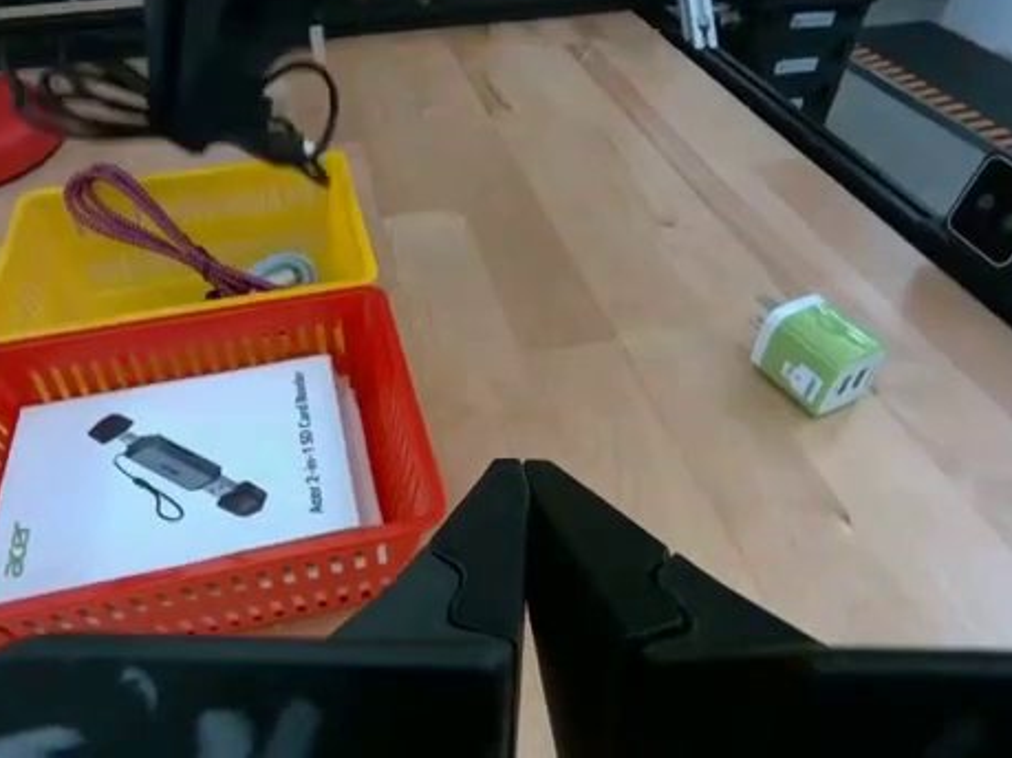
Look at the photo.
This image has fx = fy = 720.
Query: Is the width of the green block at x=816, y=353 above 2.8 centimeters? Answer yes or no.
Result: yes
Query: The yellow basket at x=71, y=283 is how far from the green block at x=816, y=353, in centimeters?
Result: about 33.9 centimeters
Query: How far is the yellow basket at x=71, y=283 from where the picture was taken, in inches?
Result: about 13.6 inches
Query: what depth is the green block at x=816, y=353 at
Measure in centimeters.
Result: about 28.5 centimeters
